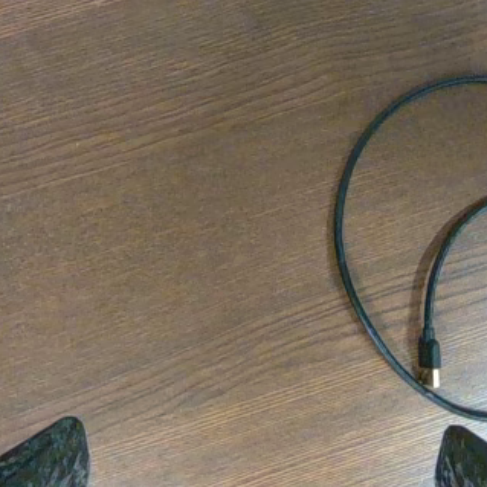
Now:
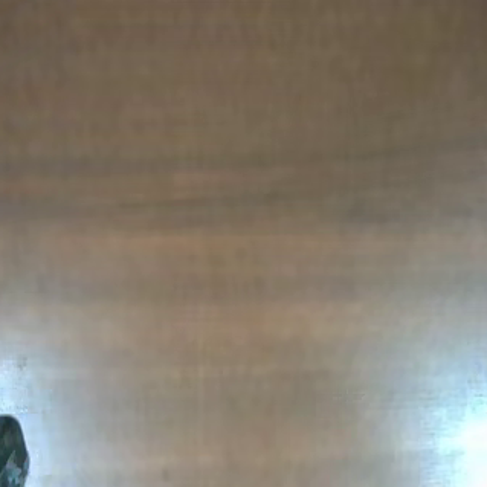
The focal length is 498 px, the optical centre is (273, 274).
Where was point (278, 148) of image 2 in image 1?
[112, 362]
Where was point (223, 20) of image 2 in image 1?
[36, 278]
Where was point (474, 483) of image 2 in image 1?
out of view
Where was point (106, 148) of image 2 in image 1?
out of view
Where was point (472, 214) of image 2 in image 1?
[304, 361]
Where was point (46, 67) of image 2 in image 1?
out of view
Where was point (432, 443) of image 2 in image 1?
out of view
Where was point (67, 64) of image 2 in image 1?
out of view
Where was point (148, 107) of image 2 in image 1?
out of view
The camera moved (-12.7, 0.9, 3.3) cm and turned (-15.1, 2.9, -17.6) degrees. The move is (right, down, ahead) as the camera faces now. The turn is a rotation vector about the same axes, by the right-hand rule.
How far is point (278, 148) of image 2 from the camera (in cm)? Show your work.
In image 1: (112, 362)
Lens distortion: small
Corrected for the turn = (112, 362) rotated by (15.1, -2.9, 17.6) degrees = (84, 174)
Parallax in x = 84 − 278 = -194 px
Pixels from centre = 84 − 273 = -189 px
Depth = (focal length × move right − pixels from centre × move ahead) / parallax = (498 × (-12.7) − (-189) × 3.3) / (-194) = (-6324.6 − (-623.7)) / (-194) = -5700.9 / (-194) = 29.4 cm
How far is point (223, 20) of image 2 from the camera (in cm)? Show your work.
In image 1: (36, 278)
Lens distortion: small
Corrected for the turn = (36, 278) rotated by (15.1, -2.9, 17.6) degrees = (22, 61)
Parallax in x = 22 − 223 = -201 px
Pixels from centre = 22 − 273 = -251 px
Depth = (focal length × move right − pixels from centre × move ahead) / parallax = (498 × (-12.7) − (-251) × 3.3) / (-201) = (-6324.6 − (-828.3)) / (-201) = -5496.3 / (-201) = 27.3 cm
